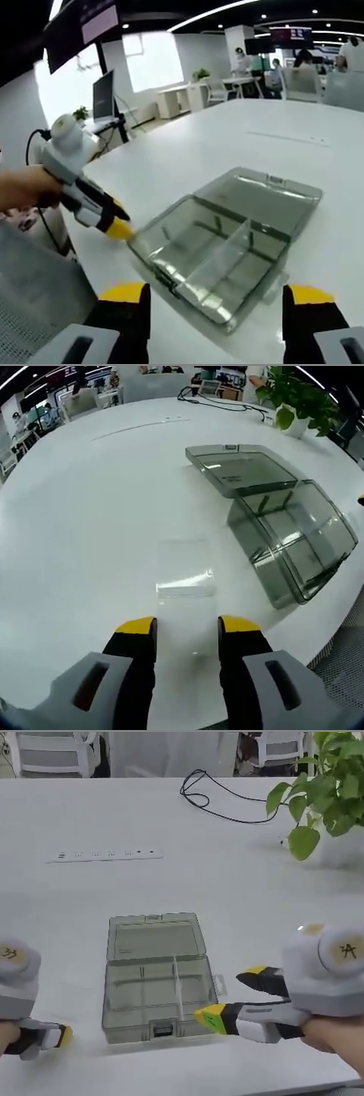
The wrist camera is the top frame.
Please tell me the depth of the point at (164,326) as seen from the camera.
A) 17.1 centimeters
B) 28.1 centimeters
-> A
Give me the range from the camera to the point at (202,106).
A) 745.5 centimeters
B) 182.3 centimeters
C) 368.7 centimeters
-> C
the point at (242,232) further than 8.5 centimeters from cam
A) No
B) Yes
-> B
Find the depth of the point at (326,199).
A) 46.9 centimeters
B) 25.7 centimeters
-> B
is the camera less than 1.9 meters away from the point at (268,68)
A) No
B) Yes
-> A
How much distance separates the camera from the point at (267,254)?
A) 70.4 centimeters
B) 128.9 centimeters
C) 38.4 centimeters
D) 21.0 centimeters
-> D
